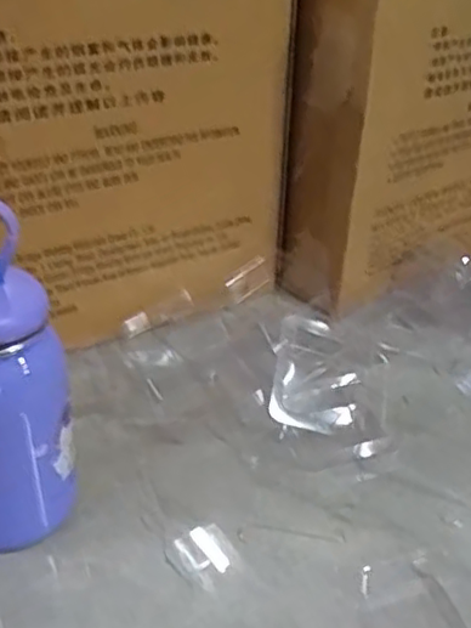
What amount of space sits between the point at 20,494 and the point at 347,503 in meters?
0.194

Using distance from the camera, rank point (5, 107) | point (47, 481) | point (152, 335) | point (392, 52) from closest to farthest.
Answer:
point (47, 481) → point (5, 107) → point (392, 52) → point (152, 335)

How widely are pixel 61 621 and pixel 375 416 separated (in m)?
0.243

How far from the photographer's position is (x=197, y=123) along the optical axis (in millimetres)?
547

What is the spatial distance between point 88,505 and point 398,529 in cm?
18.9

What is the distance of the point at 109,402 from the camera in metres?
0.542

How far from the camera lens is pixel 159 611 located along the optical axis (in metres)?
0.406

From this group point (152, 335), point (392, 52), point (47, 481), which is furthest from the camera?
point (152, 335)

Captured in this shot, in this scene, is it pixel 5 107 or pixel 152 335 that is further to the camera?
pixel 152 335

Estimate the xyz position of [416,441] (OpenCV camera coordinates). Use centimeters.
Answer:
(12.6, 8.8, 51.6)

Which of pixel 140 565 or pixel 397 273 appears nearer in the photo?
pixel 140 565

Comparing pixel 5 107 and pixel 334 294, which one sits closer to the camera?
pixel 5 107

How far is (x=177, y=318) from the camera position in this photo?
2.038 feet

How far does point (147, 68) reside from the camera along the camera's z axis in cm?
51.1

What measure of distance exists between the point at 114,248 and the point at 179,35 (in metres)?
0.157

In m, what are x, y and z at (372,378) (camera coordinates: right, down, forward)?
(0.102, 0.048, 0.557)

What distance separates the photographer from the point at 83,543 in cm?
44.2

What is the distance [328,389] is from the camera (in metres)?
0.537

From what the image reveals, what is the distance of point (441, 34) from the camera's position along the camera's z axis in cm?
55.2

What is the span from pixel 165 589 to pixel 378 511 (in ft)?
0.452

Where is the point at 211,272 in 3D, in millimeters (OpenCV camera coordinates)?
(-19, -34, 629)

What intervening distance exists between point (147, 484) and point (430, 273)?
1.126 feet

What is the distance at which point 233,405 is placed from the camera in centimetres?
53.9
